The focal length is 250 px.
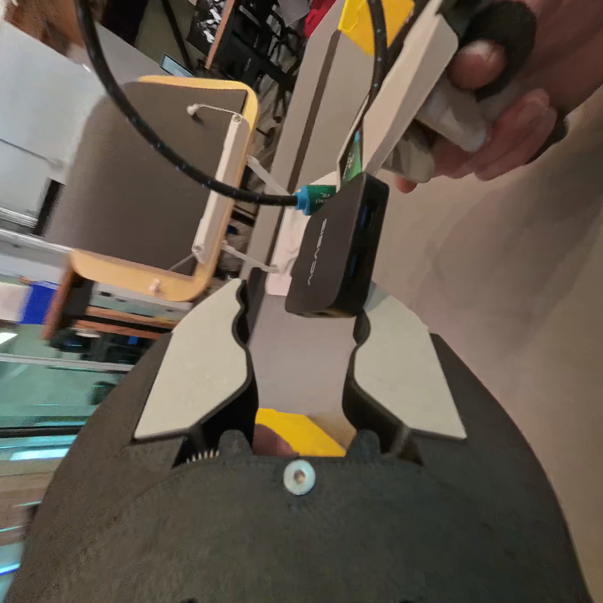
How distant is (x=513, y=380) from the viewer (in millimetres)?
185

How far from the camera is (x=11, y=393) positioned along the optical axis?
4290 mm

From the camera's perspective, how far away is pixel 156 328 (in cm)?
183.3

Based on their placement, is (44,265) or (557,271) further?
(44,265)

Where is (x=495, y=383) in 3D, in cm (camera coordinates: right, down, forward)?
(14.8, 6.3, 19.3)

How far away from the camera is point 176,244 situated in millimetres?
354

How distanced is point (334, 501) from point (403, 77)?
147 mm

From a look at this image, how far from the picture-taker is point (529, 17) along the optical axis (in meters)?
0.105

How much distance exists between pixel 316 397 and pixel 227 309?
0.911 ft

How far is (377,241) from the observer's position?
3.98 inches

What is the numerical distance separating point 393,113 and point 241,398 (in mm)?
124

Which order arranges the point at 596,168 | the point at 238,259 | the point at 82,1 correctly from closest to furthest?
the point at 82,1 < the point at 596,168 < the point at 238,259

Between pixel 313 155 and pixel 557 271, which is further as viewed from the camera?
pixel 313 155

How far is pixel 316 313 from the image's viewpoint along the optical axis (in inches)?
4.49

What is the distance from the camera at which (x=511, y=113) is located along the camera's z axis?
13.9cm

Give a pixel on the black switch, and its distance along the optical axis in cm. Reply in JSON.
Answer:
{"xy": [339, 248], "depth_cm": 10.5}

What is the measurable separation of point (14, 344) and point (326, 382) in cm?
696.4

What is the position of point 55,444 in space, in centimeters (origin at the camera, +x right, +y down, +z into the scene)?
(-388.9, 226.6, 399.8)
